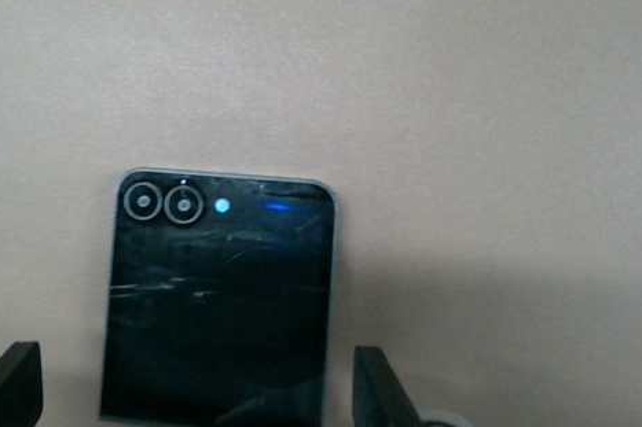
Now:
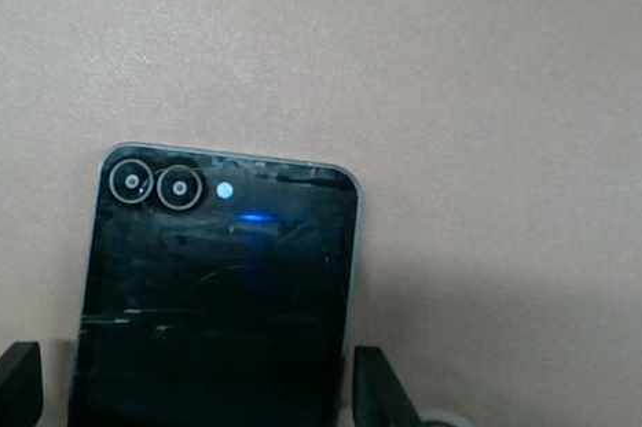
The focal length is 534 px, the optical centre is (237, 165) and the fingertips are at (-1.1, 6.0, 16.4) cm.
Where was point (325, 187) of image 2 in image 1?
[306, 199]
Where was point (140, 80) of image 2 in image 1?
[147, 111]
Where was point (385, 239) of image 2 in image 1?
[364, 240]
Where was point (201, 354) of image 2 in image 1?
[209, 344]
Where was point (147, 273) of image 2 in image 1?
[160, 278]
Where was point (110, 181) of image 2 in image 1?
[125, 202]
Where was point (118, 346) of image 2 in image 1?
[139, 340]
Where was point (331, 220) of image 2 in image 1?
[313, 227]
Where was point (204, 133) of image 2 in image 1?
[203, 156]
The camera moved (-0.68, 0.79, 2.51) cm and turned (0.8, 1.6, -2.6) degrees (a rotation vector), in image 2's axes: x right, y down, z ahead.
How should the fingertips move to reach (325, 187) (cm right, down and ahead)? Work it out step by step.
Same point in image 1: (306, 199)
Lens distortion: small
Corrected for the turn = (306, 199) rotated by (-0.8, -1.6, 2.6) degrees = (289, 209)
Shift in x = 289 - 325 = -36 px
Pixels from centre = 289 - 237 = 52 px
Depth = (focal length × move right - pixels from centre × move ahead) / shift = (534 × (-0.68) - 52 × 2.51) / (-36) = (-363.12 - 130.52) / (-36) = -493.64 / (-36) = 13.7 cm
Right of the camera = (x - centre x) × depth / focal length = (325 - 237) × 13.7 / 534 = 2.3 cm
Down from the camera = (y - centre y) × depth / focal length = (187 - 165) × 13.7 / 534 = 0.6 cm
From the fingertips = (right, down, depth) - fingertips = (2.3, 0.6, 13.7) - (-1.1, 6.0, 16.4) = (3.4, -5.4, -2.7) cm
Would closing now pinch that exact spot? no
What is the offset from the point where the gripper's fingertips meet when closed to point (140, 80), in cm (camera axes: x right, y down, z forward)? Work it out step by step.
Same point in image 1: (147, 111)
Lens distortion: small
Corrected for the turn = (147, 111) rotated by (-0.8, -1.6, 2.6) degrees = (134, 114)
Shift in y = 114 - 80 = 34 px
Pixels from centre = 114 - 165 = -51 px
Depth = (focal length × move down - pixels from centre × move ahead) / shift = (534 × 0.79 - (-51) × 2.51) / 34 = (421.86 - (-128.01)) / 34 = 549.87 / 34 = 16.2 cm
Right of the camera = (x - centre x) × depth / focal length = (140 - 237) × 16.2 / 534 = -2.9 cm
Down from the camera = (y - centre y) × depth / focal length = (80 - 165) × 16.2 / 534 = -2.6 cm
From the fingertips = (right, down, depth) - fingertips = (-2.9, -2.6, 16.2) - (-1.1, 6.0, 16.4) = (-1.8, -8.6, -0.2) cm
Would closing now pinch that exact spot? no
